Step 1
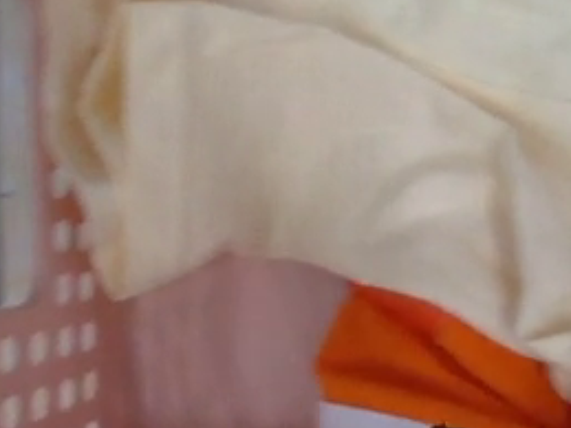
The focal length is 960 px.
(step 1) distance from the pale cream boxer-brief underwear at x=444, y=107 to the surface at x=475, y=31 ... 0.02 m
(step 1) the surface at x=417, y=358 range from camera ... 0.26 m
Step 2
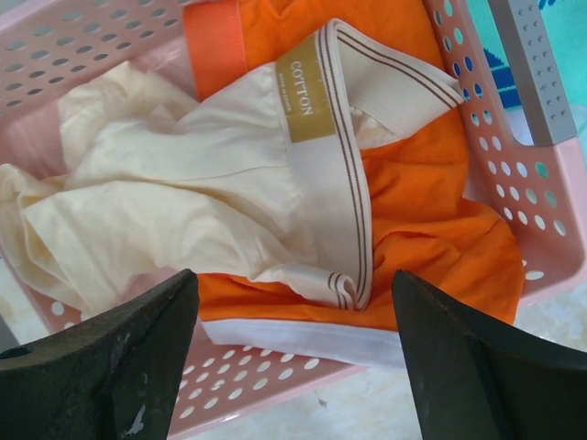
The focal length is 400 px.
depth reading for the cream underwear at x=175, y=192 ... 0.22 m
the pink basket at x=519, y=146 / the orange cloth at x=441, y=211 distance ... 0.05 m
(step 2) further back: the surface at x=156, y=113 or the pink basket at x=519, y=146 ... the surface at x=156, y=113
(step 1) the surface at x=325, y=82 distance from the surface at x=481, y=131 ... 0.04 m
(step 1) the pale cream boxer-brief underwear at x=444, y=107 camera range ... 0.24 m
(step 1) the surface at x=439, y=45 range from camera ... 0.24 m
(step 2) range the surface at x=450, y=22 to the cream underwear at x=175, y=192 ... 0.17 m
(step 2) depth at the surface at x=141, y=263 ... 0.26 m
